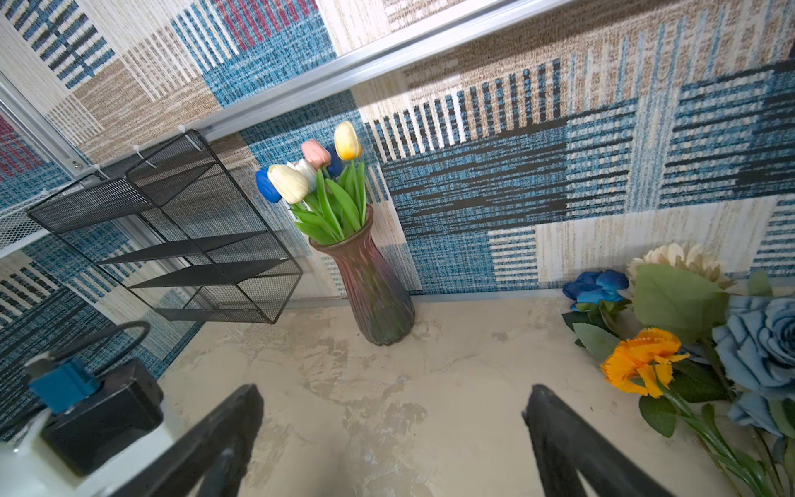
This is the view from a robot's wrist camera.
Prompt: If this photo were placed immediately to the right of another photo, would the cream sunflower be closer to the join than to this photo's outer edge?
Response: No.

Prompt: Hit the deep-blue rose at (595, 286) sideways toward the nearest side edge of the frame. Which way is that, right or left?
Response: Right.

